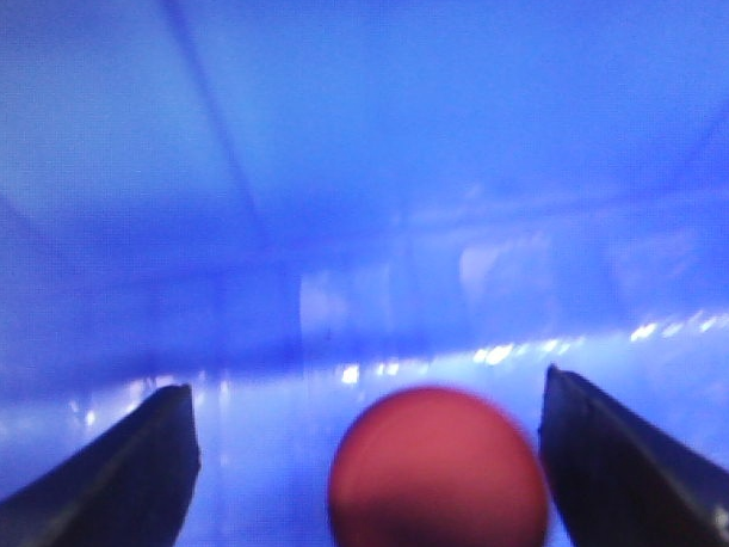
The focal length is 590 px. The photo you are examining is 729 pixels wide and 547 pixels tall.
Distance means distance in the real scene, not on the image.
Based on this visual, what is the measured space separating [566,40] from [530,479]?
0.097 meters

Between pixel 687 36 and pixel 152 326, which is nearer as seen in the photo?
pixel 687 36

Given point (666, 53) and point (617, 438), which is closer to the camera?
point (617, 438)

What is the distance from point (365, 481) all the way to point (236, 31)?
95 mm

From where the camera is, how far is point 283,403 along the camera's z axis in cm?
19.5

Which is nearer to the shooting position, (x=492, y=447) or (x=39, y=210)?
(x=492, y=447)

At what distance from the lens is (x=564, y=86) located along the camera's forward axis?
149mm

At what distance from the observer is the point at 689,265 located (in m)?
0.211

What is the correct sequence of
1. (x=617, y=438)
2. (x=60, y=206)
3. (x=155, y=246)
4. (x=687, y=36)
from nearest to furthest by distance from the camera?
(x=617, y=438) < (x=687, y=36) < (x=60, y=206) < (x=155, y=246)

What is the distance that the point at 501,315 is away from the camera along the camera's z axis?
0.206 meters

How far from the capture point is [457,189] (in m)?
0.183

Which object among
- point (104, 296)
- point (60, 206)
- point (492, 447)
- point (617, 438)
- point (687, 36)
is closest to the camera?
point (617, 438)

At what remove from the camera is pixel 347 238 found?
7.94 inches

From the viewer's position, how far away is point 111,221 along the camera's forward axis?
17.6 cm

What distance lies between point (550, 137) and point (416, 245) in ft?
0.207

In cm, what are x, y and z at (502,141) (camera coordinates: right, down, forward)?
(3.9, -3.7, 16.5)

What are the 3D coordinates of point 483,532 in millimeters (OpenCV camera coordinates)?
(22, 47, 108)

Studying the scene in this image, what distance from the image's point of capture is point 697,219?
21.7 centimetres

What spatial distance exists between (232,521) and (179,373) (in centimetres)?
5.1

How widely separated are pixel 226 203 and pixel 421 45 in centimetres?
7.5

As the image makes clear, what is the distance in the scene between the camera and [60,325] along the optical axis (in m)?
0.208

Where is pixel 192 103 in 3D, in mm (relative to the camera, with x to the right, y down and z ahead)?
(-41, -40, 139)

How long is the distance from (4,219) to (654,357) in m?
0.206
